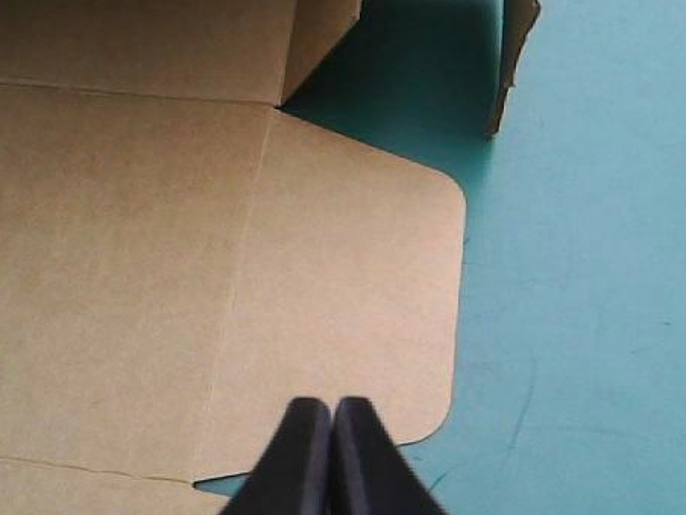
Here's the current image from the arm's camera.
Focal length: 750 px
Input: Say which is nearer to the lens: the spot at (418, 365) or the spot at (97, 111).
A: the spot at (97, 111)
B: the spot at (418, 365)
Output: B
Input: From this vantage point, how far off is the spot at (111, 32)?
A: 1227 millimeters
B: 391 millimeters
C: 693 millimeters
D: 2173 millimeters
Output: B
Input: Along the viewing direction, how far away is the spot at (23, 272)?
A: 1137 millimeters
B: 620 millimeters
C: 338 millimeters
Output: C
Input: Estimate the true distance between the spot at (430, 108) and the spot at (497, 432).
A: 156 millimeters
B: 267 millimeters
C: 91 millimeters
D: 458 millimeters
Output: A
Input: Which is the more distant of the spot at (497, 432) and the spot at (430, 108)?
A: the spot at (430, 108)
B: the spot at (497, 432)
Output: A
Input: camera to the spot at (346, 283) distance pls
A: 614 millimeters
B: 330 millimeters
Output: B
